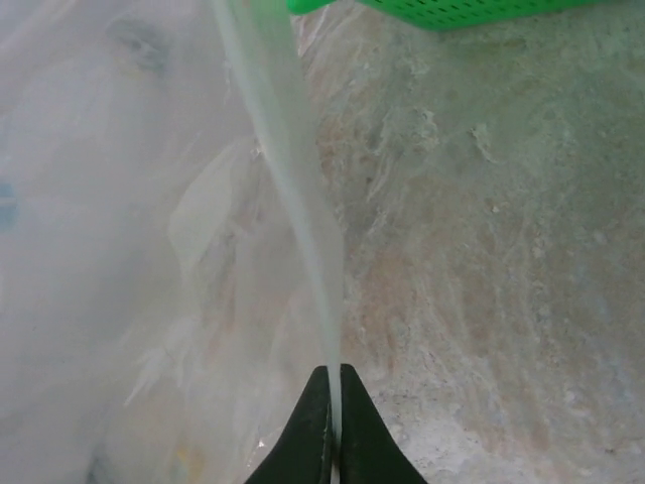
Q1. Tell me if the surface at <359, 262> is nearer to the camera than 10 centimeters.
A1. no

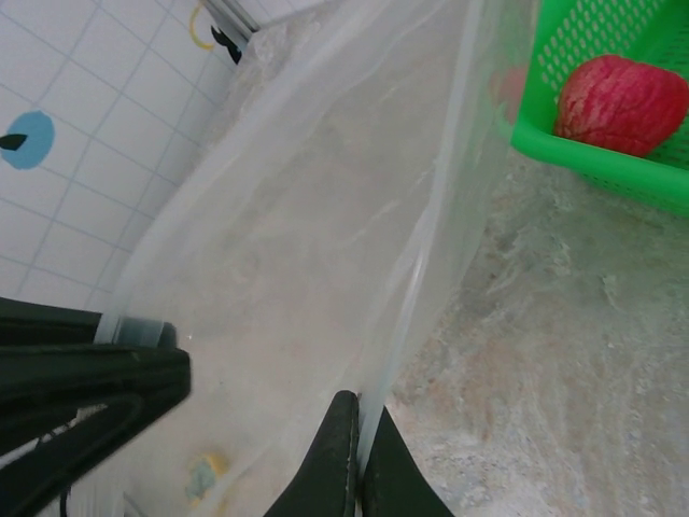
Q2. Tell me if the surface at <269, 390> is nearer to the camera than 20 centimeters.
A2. no

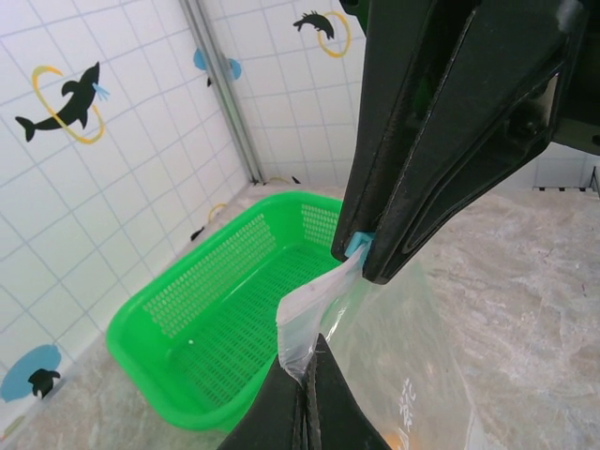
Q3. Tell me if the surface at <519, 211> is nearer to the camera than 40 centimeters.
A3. no

